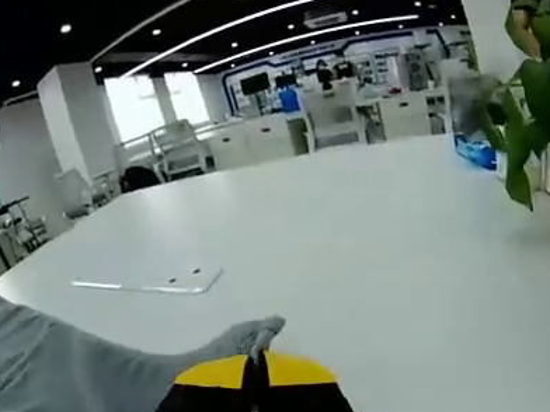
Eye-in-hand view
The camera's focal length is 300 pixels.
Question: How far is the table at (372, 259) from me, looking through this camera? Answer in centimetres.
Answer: 30 cm

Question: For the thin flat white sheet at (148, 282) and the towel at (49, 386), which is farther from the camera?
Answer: the thin flat white sheet

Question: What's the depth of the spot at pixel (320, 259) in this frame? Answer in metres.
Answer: 0.33 m

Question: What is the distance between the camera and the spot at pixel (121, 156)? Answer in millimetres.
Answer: 2840 mm

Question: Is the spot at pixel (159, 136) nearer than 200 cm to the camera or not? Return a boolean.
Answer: false

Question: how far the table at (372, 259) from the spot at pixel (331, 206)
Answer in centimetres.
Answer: 17 cm

